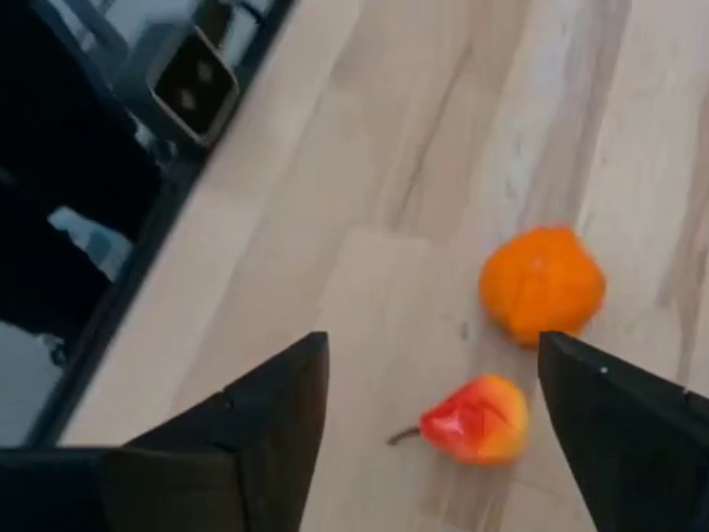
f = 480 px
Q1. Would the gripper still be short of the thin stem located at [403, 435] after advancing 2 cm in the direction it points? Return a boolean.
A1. True

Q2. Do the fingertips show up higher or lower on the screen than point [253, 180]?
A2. Lower

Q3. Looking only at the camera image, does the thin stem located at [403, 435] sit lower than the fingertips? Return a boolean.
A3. True

